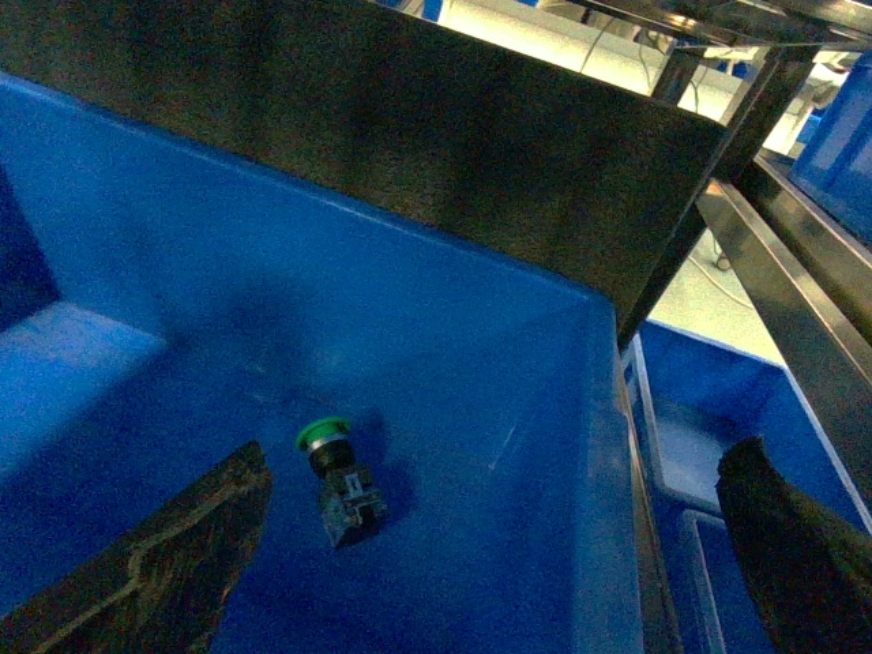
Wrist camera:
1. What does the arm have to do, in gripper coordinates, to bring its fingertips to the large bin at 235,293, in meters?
Left: 0.163 m, then down: 0.099 m, then forward: 0.272 m
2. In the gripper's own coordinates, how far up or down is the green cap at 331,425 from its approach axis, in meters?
Down: 0.165 m
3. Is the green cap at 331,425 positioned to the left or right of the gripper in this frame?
Left
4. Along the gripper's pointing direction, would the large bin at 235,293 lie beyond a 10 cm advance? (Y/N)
Y
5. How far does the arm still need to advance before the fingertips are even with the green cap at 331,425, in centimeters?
~20.8 cm
